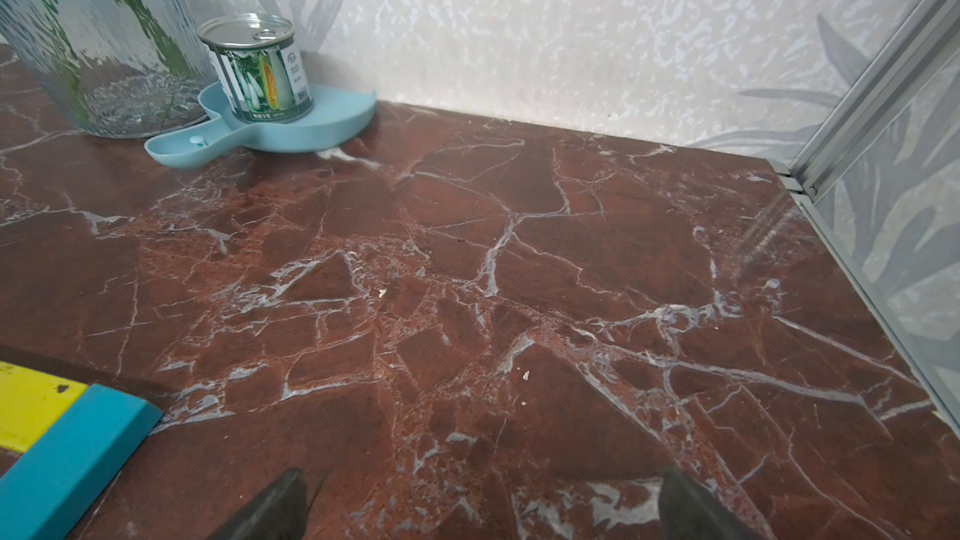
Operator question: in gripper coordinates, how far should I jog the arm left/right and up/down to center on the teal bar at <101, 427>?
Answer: Left 16.6 centimetres, then down 3.5 centimetres.
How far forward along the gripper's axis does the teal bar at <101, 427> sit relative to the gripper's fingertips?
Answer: Roughly 4.8 centimetres.
